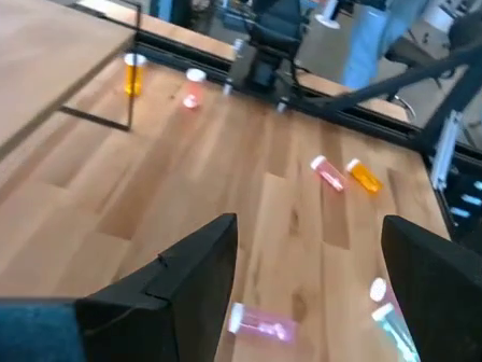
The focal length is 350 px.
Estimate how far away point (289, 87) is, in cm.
66.6
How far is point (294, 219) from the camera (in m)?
0.473
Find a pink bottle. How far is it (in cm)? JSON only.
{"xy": [324, 168], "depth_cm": 55.9}
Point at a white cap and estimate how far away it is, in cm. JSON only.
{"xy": [195, 74], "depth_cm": 54.6}
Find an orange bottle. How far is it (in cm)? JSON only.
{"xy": [358, 169], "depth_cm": 57.7}
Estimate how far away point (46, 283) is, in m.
0.315
